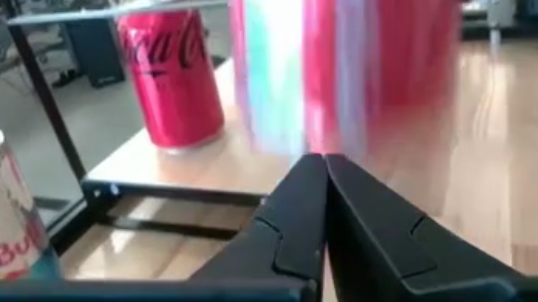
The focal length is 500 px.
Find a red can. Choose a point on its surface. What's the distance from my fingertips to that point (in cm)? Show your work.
Where the fingertips would meet: pixel (326, 178), depth ≈ 11.0 cm
Red can: pixel (164, 53), depth ≈ 37.8 cm
Ahead = object depth - fingertip depth = 37.8 - 11.0 = 26.8 cm
Right of the fingertips ≈ -9.7 cm
Down from the fingertips ≈ -4.7 cm
Straight-line distance = √(ahead² + right² + down²) = √(26.8² + (-9.7)² + (-4.7)²) = 28.9 cm
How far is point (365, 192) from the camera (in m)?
0.084
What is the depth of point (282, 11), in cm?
12.6
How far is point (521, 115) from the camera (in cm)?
46.1
